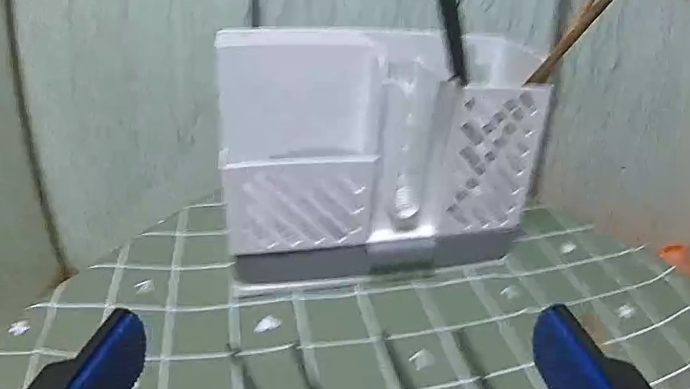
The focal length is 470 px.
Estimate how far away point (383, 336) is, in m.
0.320
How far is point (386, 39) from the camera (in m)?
0.361
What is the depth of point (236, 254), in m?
0.331
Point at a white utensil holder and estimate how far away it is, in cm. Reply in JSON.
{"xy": [356, 162], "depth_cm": 31.7}
